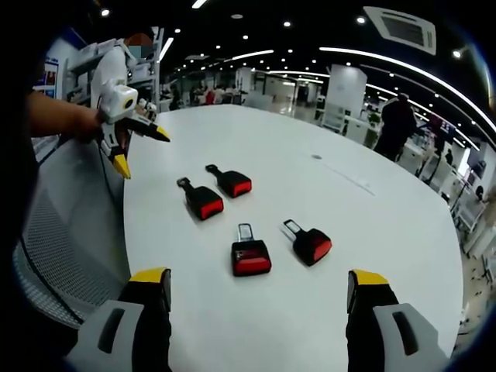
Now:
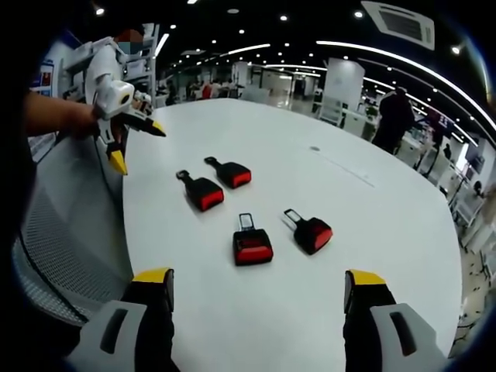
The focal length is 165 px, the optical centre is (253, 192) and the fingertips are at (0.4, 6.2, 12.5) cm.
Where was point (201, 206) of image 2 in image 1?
[200, 215]
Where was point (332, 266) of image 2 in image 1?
[331, 277]
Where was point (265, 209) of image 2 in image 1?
[265, 219]
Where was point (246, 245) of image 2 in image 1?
[245, 256]
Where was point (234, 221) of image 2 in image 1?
[233, 231]
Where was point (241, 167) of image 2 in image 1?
[242, 175]
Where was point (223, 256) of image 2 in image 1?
[222, 265]
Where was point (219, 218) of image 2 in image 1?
[219, 228]
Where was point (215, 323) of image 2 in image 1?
[213, 330]
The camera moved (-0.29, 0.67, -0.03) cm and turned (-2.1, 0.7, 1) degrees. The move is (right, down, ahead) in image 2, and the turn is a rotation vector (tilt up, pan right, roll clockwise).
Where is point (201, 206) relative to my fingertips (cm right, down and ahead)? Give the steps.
Same point in image 1: (200, 215)
Lens distortion: small
Corrected for the turn = (200, 215) rotated by (2.1, -0.7, -1) degrees = (198, 210)
Disparity in y = 210 - 206 = 4 px, too small to triangulate
Depth by eye ≈ 27.2 cm
Right of the camera ≈ -8.9 cm
Down from the camera ≈ 2.4 cm
From the fingertips = (right, down, depth) - fingertips = (-8.9, 2.4, 27.2) - (0.4, 6.2, 12.5) = (-9.3, -3.8, 14.7) cm
Between the fingers? no
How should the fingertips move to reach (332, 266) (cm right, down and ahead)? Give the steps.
Same point in image 1: (331, 277)
Lens distortion: too large to triangulate
Depth by eye ≈ 21.0 cm
Right of the camera ≈ 12.0 cm
Down from the camera ≈ 11.1 cm
From the fingertips = (right, down, depth) - fingertips = (12.0, 11.1, 21.0) - (0.4, 6.2, 12.5) = (11.6, 4.9, 8.5) cm
Between the fingers? no
